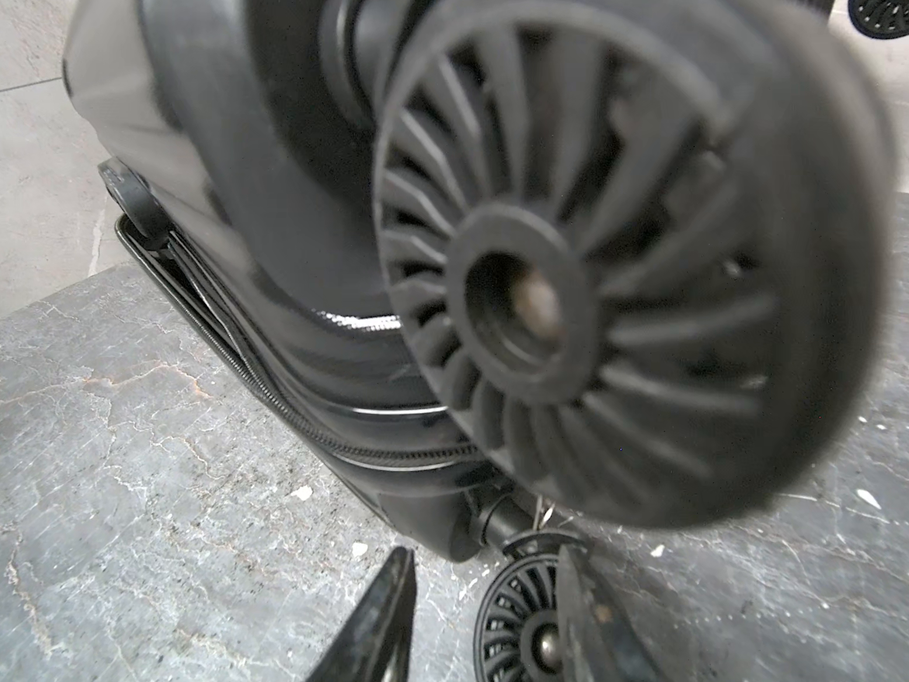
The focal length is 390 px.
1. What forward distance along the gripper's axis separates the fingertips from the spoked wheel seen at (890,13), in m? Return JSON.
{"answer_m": 0.252}
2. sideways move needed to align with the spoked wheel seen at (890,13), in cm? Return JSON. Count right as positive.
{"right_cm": 25.2}
